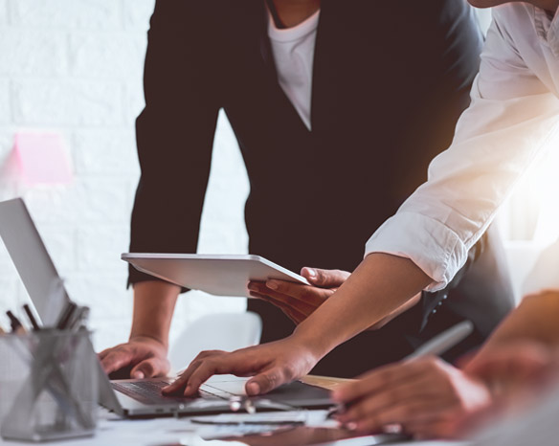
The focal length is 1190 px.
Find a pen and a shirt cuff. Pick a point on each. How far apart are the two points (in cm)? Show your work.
Pen: at (428, 349), depth ≈ 90.3 cm
Shirt cuff: at (421, 246), depth ≈ 123.0 cm
Difference across the image ≈ 8.0 cm
Depth difference = 123.0 − 90.3 = 32.7 cm
Total distance = √(difference across the image² + depth difference²) = √(8.0² + 32.7²) = 33.7 cm
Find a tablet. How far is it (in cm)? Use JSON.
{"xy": [212, 270], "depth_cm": 121.1}
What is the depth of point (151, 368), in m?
1.345
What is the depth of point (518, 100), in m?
1.277
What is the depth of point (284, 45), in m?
1.599
